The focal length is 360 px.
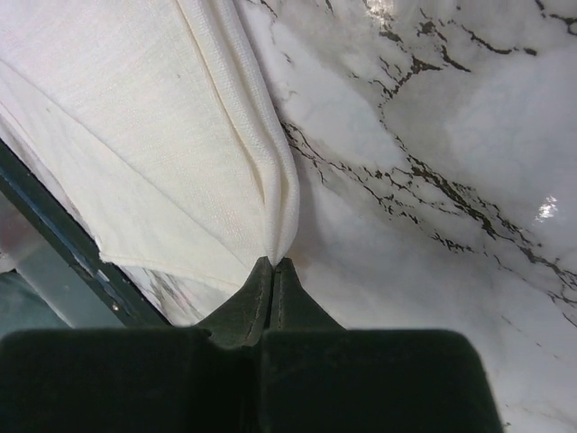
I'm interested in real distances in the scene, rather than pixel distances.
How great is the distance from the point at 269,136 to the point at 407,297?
0.081m

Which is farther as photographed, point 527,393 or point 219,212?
point 219,212

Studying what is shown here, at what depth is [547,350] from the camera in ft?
0.376

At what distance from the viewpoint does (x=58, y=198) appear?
1.059ft

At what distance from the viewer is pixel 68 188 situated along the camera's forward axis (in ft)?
0.926

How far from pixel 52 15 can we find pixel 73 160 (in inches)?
4.19

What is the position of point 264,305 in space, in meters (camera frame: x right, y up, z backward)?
(-0.007, -0.023, -0.094)

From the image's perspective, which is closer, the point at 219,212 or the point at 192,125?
the point at 192,125

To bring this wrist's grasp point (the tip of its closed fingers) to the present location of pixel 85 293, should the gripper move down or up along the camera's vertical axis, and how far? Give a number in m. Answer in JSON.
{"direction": "down", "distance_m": 0.084}

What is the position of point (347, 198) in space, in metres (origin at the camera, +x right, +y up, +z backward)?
(0.020, 0.007, -0.127)

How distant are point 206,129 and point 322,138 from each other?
0.052 meters

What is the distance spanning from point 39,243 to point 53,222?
0.435ft

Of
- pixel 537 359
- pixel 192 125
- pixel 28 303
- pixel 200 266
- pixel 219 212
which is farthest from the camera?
pixel 28 303

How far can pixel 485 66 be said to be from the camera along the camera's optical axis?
81 millimetres

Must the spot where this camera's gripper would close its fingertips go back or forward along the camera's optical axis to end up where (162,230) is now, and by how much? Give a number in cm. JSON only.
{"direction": "forward", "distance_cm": 7.2}

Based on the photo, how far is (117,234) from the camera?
27.1cm

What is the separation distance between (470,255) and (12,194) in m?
0.479

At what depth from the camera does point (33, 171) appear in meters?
0.323

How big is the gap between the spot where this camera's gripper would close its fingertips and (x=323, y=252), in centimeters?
2.1

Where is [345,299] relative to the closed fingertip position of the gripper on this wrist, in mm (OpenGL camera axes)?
(31, -17, -11)

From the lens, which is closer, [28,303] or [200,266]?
[200,266]

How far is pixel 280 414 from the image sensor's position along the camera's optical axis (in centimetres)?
2.9

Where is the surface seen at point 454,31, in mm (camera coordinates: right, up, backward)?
(38, 43, -81)

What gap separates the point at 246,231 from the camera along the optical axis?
0.542ft

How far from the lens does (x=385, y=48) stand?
3.60 inches

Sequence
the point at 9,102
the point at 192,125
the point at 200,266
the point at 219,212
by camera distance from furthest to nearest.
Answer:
the point at 9,102 > the point at 200,266 > the point at 219,212 > the point at 192,125
